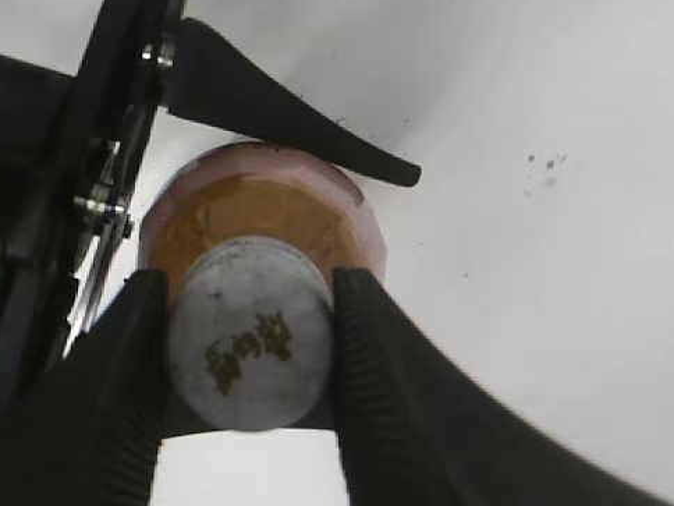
(1) How far away from the viewer does the small round light-grey ribbed cap located at [249, 349] sit? A rough figure will do. Answer in a sentence.
Solution: That's 109mm.
